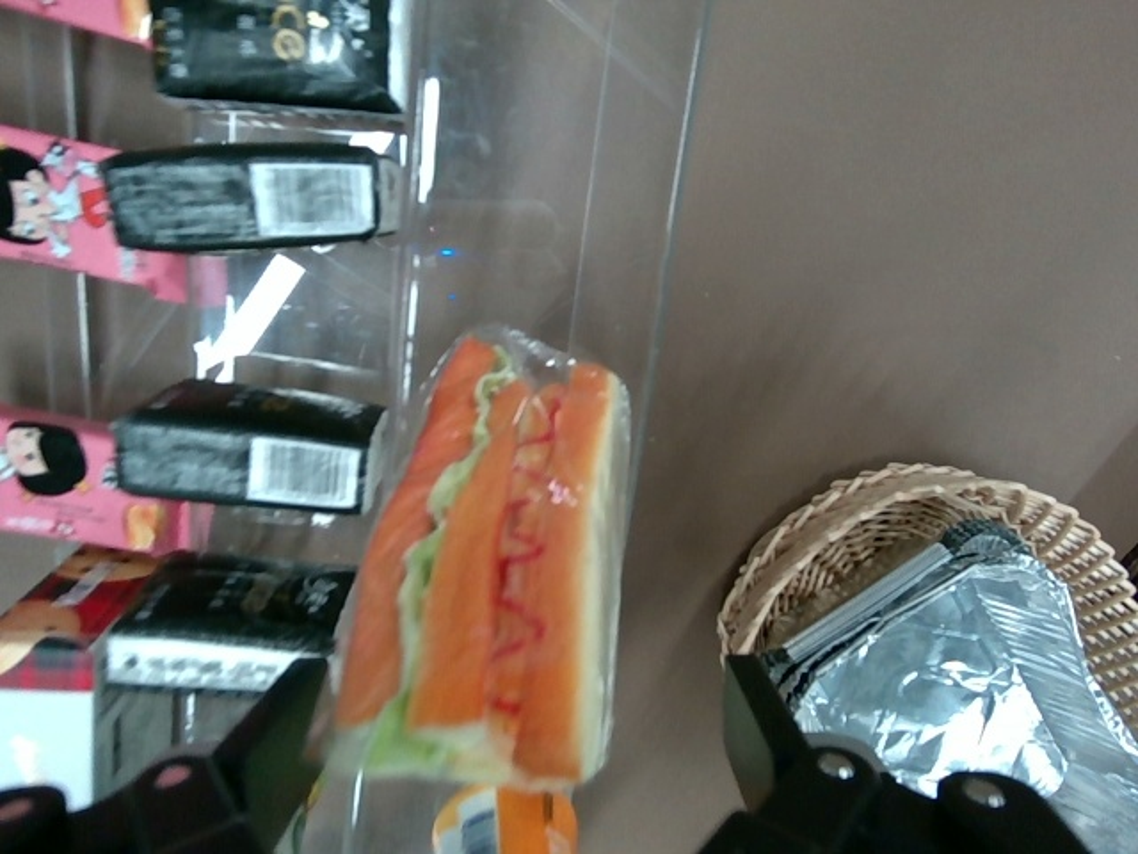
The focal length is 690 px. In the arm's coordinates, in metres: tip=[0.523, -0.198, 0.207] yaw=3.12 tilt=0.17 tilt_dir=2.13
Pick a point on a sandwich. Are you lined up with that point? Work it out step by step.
Sandwich: at (484, 630)
Spot straight below the gripper: (521, 422)
Gap right in the image ≈ -0.009 m
Gap up in the image ≈ 0.024 m (measured parallel to the ground, though from here the point appears below the landing spot)
Image right, in the arm's axes = (cos(yaw), sin(yaw)) = (cos(3.12), sin(3.12)) = (-1.000, 0.022)
Image up, in the arm's axes = (-sin(yaw), cos(yaw)) = (-0.022, -1.000)
Move = gap right × image right + gap up × image up = -0.009 × (-1.000, 0.022) + 0.024 × (-0.022, -1.000) = (0.008, -0.024) m
Target = tip + move = (0.523, -0.198) + (0.008, -0.024) = (0.531, -0.222) m
Length of the move = √(0.008² + (-0.024)²) = 0.025 m
Lined up (within 0.02 m)? 0.025 ≥ 0.02, so no
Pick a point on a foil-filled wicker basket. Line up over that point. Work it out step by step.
Foil-filled wicker basket: at (891, 506)
Spot straight below the gripper: (521, 422)
Gap right in the image ≈ 0.188 m
Gap up in the image ≈ -0.044 m
Image right, in the arm's axes = (cos(yaw), sin(yaw)) = (cos(3.12), sin(3.12)) = (-1.000, 0.022)
Image up, in the arm's axes = (-sin(yaw), cos(yaw)) = (-0.022, -1.000)
Move = gap right × image right + gap up × image up = 0.188 × (-1.000, 0.022) + (-0.044) × (-0.022, -1.000) = (-0.187, 0.048) m
Target = tip + move = (0.523, -0.198) + (-0.187, 0.048) = (0.336, -0.150) m
Length of the move = √((-0.187)² + 0.048²) = 0.193 m
Already lined up (within 0.02 m)? 0.193 ≥ 0.02, so no
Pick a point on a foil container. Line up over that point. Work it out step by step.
Foil container: at (966, 676)
Spot straight below the gripper: (521, 422)
Gap right in the image ≈ 0.241 m
Gap up in the image ≈ -0.149 m
Image right, in the arm's axes = (cos(yaw), sin(yaw)) = (cos(3.12), sin(3.12)) = (-1.000, 0.022)
Image up, in the arm's axes = (-sin(yaw), cos(yaw)) = (-0.022, -1.000)
Move = gap right × image right + gap up × image up = 0.241 × (-1.000, 0.022) + (-0.149) × (-0.022, -1.000) = (-0.238, 0.154) m
Target = tip + move = (0.523, -0.198) + (-0.238, 0.154) = (0.285, -0.044) m
Length of the move = √((-0.238)² + 0.154²) = 0.283 m
Already lined up (within 0.02 m)? 0.283 ≥ 0.02, so no
